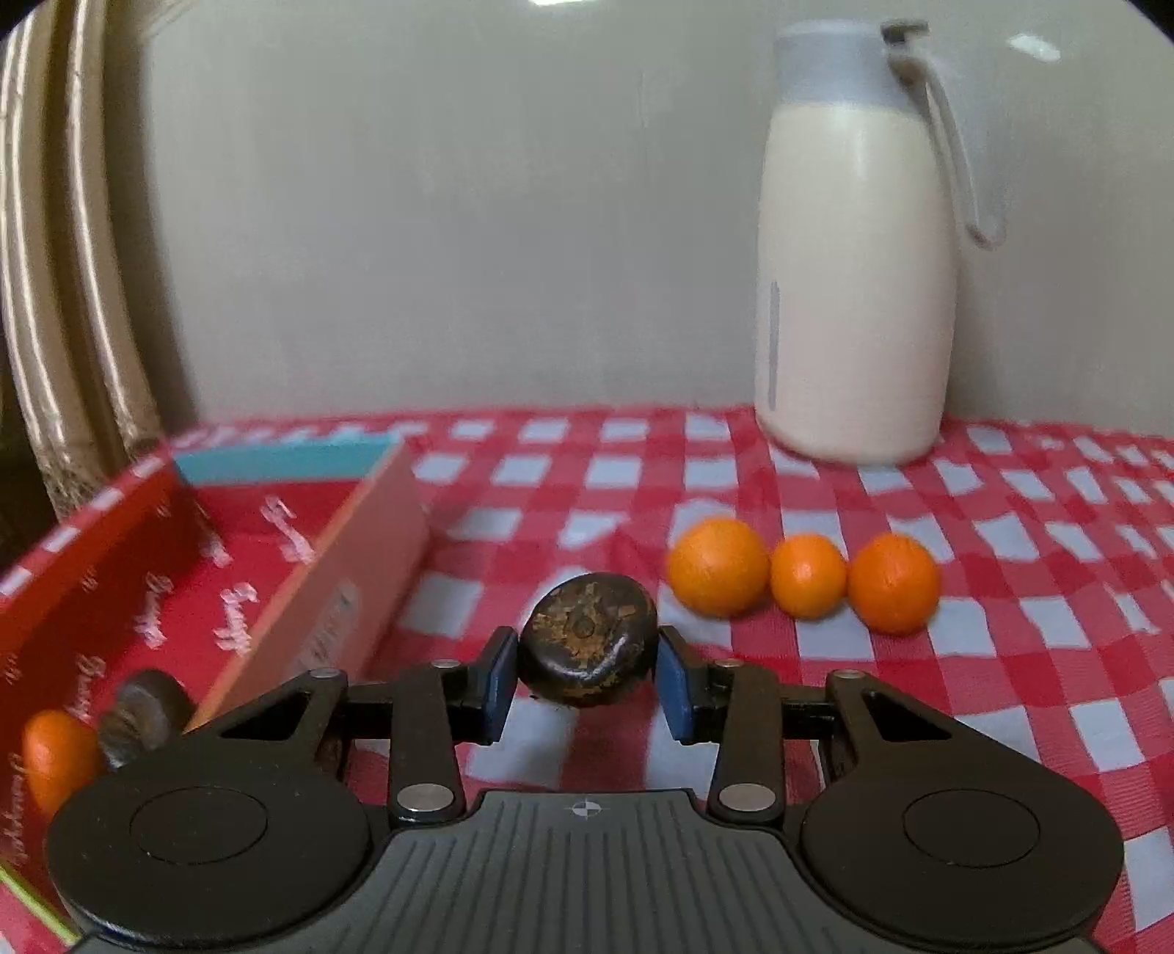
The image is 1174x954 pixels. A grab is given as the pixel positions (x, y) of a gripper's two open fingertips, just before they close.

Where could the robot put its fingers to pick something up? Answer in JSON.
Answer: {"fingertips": [[844, 545], [862, 669]]}

